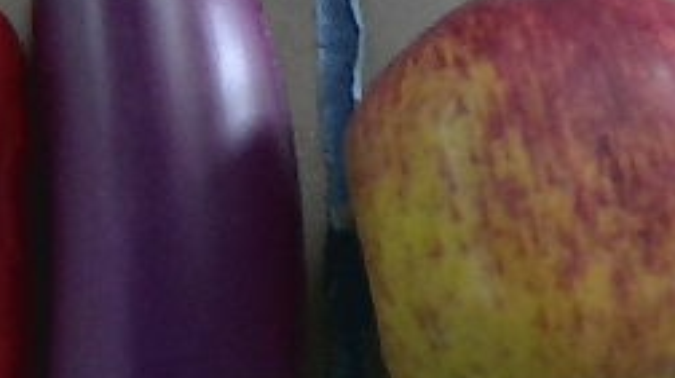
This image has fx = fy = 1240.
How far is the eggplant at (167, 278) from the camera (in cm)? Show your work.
Real size: about 4.1 cm
Edges: (48, 276), (303, 281)
Size in pixels = sqrt((303 - 48)^2 + (281 - 276)^2) = 255 px
Distance = focal length * real size / size in pixels = 1240 * 4.1 / 255 = 19.9 cm
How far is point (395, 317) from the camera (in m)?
0.180
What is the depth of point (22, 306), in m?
0.206
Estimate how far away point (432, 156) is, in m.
0.176
